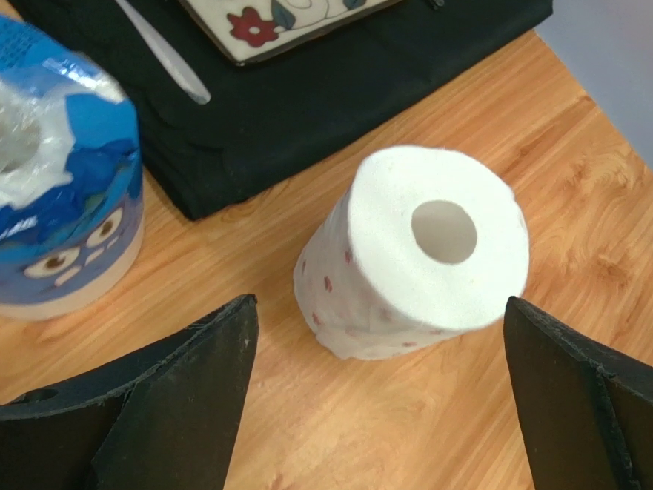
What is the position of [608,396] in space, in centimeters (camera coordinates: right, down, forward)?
(4.8, 2.6, 7.7)

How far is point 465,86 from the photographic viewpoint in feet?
1.493

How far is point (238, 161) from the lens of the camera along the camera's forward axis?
0.323m

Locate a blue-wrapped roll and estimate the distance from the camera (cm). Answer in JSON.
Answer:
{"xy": [12, 190], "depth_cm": 19.2}

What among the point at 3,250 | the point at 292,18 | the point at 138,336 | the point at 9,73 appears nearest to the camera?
the point at 3,250

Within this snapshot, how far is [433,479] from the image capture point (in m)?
0.318

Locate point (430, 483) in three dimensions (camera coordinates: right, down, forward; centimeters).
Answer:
(7.0, 16.1, 31.6)

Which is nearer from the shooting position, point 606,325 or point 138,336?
point 138,336

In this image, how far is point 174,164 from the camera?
0.314 m

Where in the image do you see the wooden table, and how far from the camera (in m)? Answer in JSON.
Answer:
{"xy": [591, 258], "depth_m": 0.431}

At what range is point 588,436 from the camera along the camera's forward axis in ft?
0.274

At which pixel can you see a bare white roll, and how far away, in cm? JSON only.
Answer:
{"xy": [413, 252], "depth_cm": 23.9}

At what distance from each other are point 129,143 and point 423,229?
0.149 m

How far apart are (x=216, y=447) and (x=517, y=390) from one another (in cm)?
7.9

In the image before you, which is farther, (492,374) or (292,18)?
(292,18)

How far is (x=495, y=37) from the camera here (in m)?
0.472

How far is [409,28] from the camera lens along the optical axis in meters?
0.438

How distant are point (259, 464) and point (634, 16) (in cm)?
55.0

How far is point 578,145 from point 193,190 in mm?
391

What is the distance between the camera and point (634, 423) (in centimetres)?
6.8
